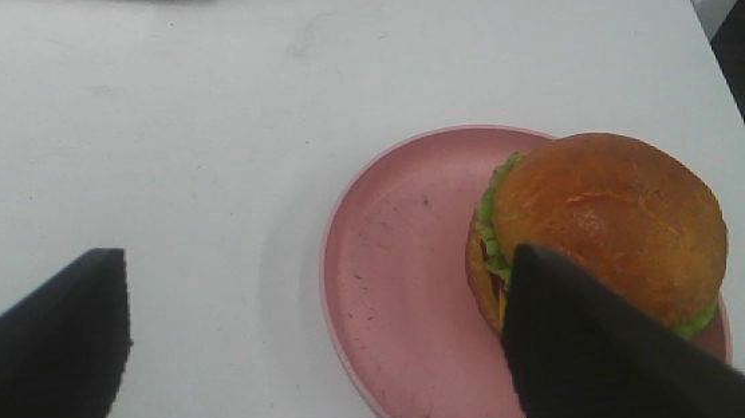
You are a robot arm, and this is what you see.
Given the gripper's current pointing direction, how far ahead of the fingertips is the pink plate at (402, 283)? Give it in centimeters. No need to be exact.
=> around 22 centimeters
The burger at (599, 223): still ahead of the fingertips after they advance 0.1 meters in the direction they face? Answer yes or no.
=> yes
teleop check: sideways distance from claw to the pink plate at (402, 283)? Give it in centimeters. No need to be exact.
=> right 5 centimeters
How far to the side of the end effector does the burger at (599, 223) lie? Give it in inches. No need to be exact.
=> right 5 inches
